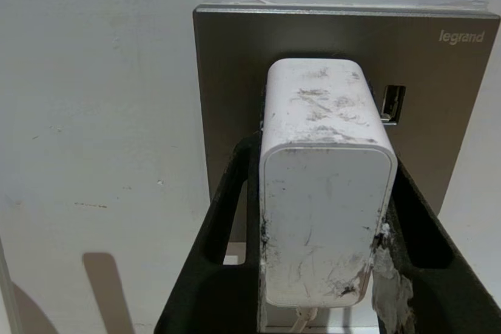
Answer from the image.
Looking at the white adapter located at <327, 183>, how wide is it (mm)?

~31 millimeters.

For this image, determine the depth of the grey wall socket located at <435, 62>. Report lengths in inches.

~4.7 inches.

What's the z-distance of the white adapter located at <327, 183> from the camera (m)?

~0.090 meters.

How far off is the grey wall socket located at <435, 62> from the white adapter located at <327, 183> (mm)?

~59 millimeters.

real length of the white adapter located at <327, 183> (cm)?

~7.3 centimeters.

